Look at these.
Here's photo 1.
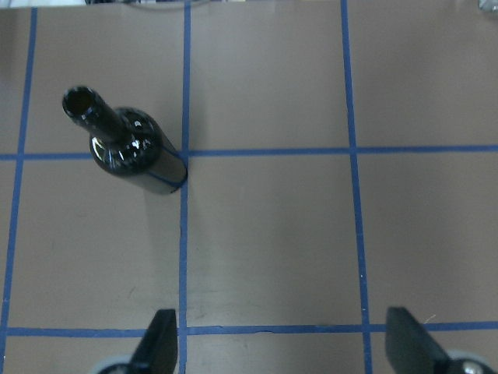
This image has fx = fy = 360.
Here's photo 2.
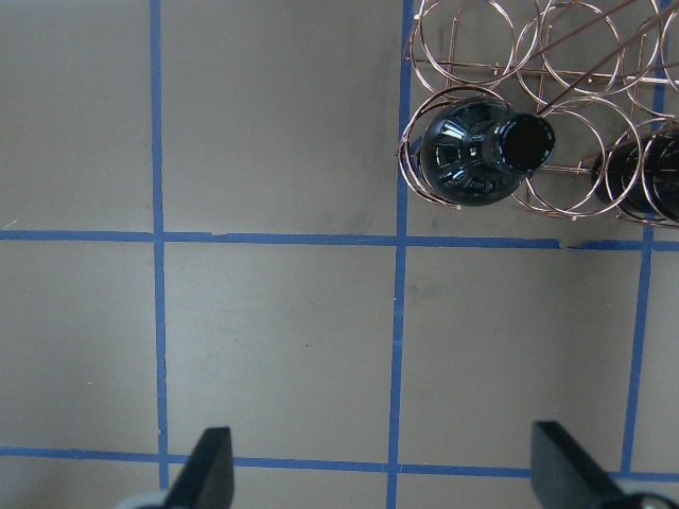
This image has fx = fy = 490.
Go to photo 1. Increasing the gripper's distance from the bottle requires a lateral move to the right.
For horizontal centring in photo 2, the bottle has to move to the left.
